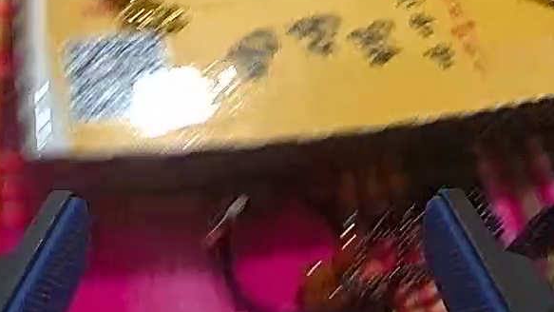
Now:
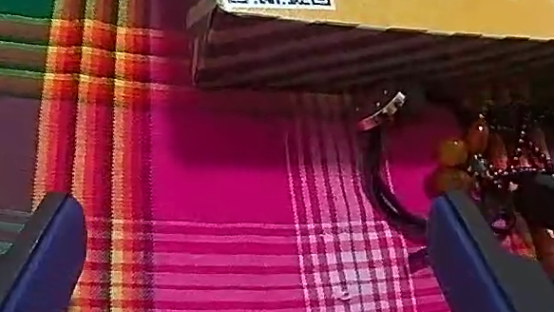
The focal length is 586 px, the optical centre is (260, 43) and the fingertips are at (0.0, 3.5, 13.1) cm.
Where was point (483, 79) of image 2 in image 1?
[343, 163]
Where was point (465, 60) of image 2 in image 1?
[311, 154]
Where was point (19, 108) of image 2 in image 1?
out of view
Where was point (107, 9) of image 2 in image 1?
out of view
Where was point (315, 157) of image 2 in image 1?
[158, 265]
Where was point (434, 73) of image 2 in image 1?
[283, 169]
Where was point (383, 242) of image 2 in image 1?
out of view
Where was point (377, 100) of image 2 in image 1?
[223, 206]
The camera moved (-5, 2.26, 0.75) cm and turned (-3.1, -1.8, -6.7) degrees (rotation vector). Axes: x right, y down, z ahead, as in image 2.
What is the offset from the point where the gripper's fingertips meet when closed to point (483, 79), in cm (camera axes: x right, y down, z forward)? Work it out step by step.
Match in image 1: (343, 163)
Lens distortion: too large to triangulate
Depth by eye: about 19.1 cm
Right of the camera: about 7.7 cm
Down from the camera: about 1.2 cm
From the fingertips = (right, down, depth) - fingertips = (7.7, 1.2, 19.1) - (0.0, 3.5, 13.1) = (7.7, -2.3, 6.0) cm
Is that point where the fingertips would close? no
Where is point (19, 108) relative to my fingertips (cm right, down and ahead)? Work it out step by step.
Match in image 1: out of view, so can't triangulate
Depth by eye: about 14.9 cm
Right of the camera: about -6.6 cm
Down from the camera: about 1.8 cm
From the fingertips = (right, down, depth) - fingertips = (-6.6, 1.8, 14.9) - (0.0, 3.5, 13.1) = (-6.6, -1.7, 1.8) cm
Is that point where the fingertips would close? no
